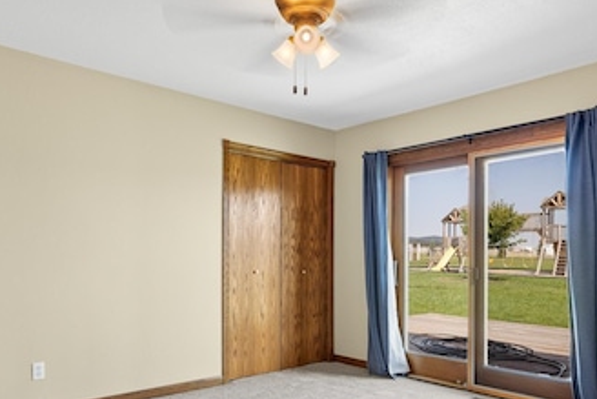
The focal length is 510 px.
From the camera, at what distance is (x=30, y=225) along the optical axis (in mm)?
3624

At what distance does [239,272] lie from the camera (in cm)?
479

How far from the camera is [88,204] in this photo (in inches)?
154

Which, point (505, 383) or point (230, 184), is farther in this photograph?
point (230, 184)

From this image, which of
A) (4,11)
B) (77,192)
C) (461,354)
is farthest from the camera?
(461,354)

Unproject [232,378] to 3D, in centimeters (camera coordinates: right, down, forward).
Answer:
(-62, 169, 459)

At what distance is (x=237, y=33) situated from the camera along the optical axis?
3.37m

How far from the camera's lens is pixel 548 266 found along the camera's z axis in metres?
4.33

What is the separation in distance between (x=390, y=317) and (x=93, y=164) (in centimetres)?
294

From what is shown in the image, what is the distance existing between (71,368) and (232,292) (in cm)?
152

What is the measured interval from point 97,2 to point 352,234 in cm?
328

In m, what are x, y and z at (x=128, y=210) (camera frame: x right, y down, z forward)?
(-1.36, 0.11, 4.12)

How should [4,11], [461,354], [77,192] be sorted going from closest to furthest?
[4,11]
[77,192]
[461,354]

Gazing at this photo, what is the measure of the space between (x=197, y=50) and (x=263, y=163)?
1.66 meters

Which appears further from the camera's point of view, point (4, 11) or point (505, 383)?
point (505, 383)

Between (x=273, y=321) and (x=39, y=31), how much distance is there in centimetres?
310

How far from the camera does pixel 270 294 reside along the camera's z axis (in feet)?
16.4

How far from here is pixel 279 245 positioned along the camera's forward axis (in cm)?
513

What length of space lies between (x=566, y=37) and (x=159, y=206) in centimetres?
324

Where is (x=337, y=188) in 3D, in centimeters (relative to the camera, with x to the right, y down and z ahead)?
(44, -9, 565)

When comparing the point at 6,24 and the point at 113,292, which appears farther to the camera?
the point at 113,292

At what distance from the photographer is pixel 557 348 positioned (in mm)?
4291

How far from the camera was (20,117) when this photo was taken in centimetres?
368
